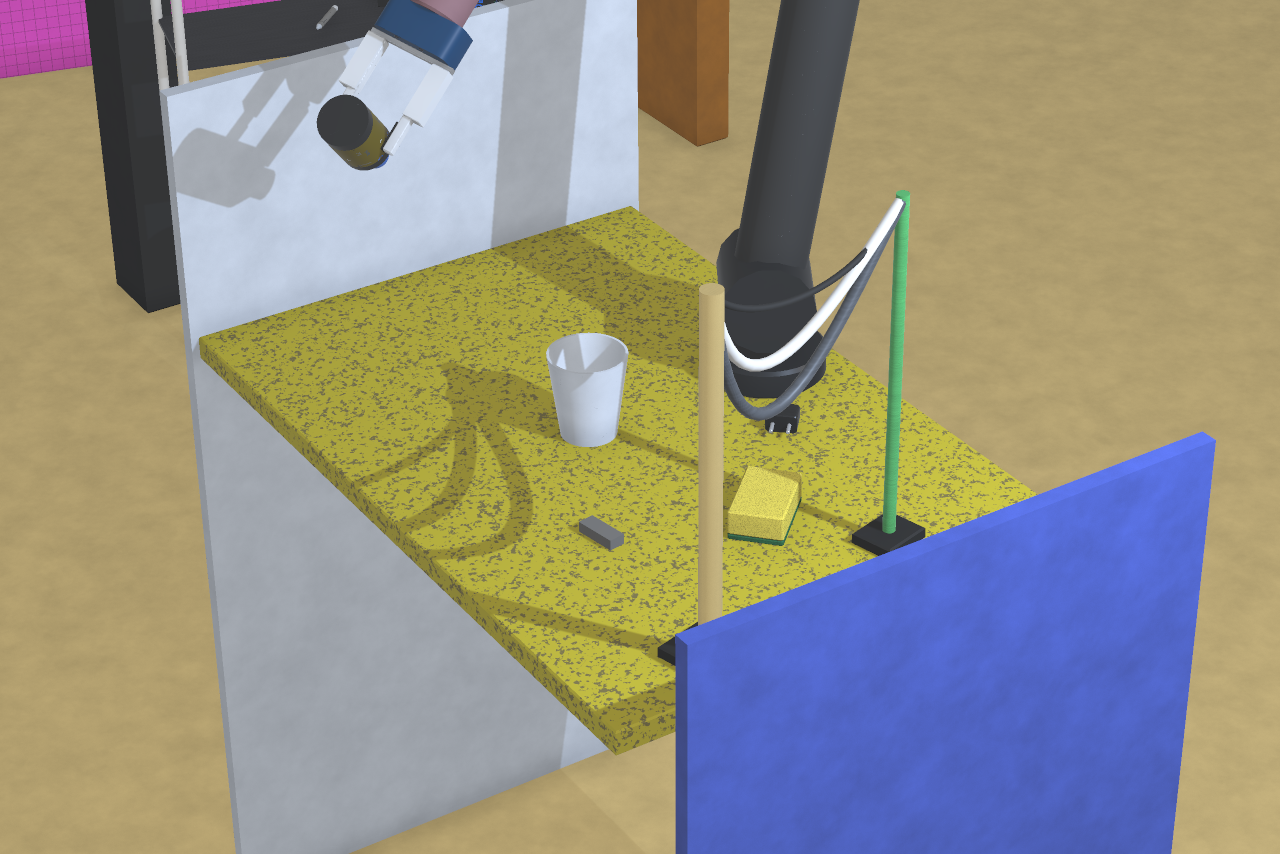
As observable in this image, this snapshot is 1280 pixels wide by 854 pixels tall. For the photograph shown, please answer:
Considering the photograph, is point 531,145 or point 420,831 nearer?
point 531,145

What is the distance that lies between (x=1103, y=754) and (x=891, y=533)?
0.318 metres

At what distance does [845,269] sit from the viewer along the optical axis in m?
2.954

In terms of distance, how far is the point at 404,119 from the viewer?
333.5cm

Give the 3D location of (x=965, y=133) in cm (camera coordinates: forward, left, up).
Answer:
(597.1, -64.4, 58.1)

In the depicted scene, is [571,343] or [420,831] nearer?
[571,343]

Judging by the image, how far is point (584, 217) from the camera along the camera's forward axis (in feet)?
12.571

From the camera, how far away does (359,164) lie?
3.342 meters

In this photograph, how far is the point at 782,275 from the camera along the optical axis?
3381 millimetres

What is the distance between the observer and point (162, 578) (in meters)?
4.666

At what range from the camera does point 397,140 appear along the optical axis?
3.331m

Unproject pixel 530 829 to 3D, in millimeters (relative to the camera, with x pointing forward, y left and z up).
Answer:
(4140, 150, -552)

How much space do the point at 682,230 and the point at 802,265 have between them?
2227mm

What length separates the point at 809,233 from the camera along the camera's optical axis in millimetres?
3394

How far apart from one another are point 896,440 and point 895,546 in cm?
11.8

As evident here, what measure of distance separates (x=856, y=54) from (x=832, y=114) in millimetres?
3017

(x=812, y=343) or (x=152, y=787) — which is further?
(x=152, y=787)
